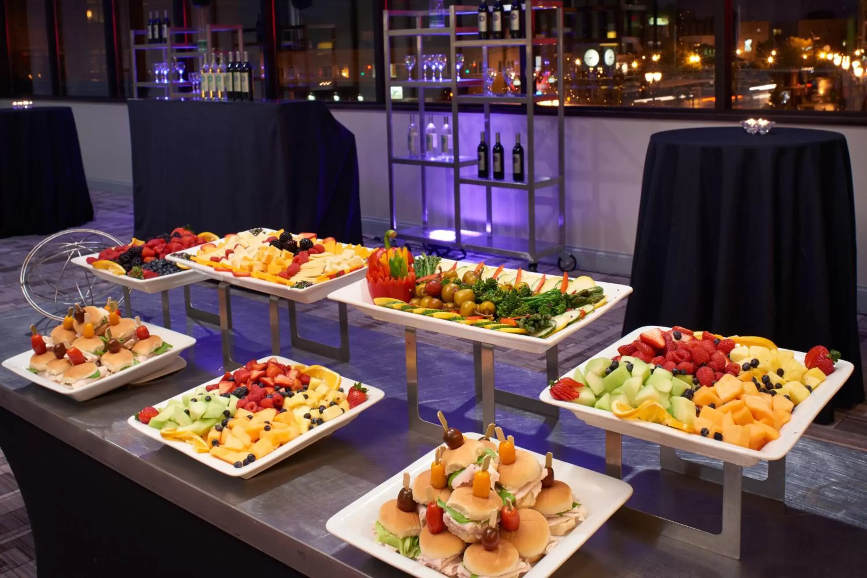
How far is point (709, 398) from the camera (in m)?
1.347
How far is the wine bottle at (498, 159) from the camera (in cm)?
520.3
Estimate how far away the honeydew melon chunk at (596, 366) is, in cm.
141.8
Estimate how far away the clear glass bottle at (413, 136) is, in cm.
574.6
